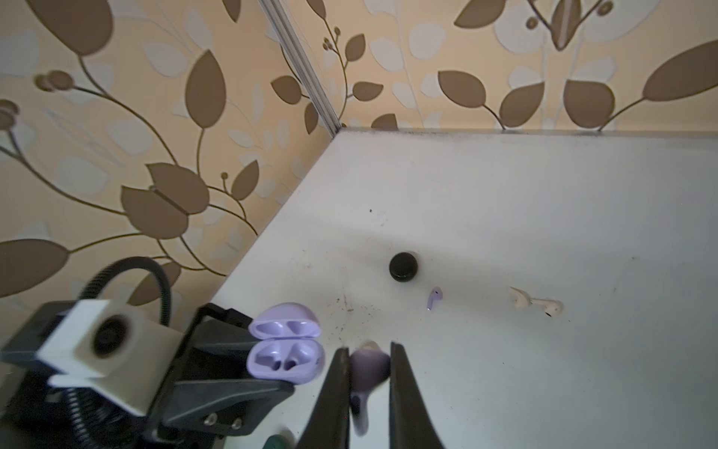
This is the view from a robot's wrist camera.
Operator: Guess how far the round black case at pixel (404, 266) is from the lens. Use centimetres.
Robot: Somewhere near 42.3 centimetres.
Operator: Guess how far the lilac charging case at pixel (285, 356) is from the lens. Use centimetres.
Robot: Somewhere near 16.5 centimetres.
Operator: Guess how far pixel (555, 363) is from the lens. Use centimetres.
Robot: Somewhere near 29.6 centimetres.
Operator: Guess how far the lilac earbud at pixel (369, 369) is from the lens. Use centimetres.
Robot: Somewhere near 8.8 centimetres.
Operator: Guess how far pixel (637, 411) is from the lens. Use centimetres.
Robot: Somewhere near 25.3 centimetres.
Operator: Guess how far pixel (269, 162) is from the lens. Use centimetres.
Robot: Somewhere near 70.9 centimetres.
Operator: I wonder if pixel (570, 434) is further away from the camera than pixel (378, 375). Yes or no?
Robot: yes
